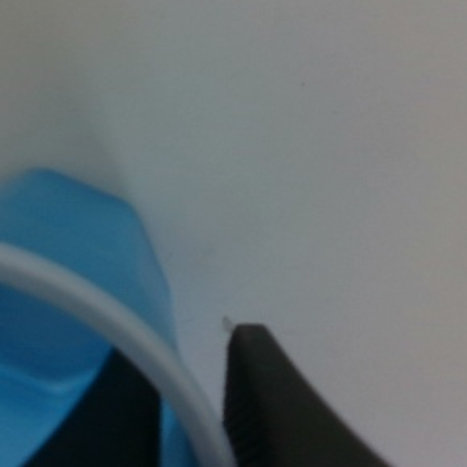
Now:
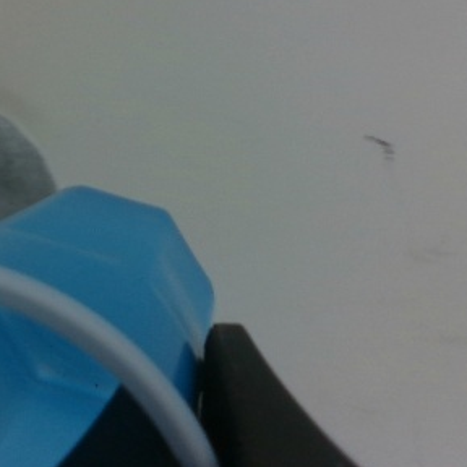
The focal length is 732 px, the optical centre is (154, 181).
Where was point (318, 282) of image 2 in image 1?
out of view
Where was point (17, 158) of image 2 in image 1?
out of view
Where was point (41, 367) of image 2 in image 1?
moved
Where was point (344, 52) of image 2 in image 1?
out of view
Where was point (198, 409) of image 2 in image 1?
on the gripper
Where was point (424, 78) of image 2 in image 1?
out of view
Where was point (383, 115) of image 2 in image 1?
out of view
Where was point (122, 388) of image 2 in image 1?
on the gripper
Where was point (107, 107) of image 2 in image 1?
out of view
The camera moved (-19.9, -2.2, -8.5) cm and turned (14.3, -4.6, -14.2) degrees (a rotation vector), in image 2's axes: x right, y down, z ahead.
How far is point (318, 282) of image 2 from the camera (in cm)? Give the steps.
Match in image 1: out of view, so can't triangulate
Depth by eye: about 26.8 cm
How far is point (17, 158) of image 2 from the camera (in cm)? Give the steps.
Match in image 1: out of view, so can't triangulate
Depth by eye: about 27.9 cm
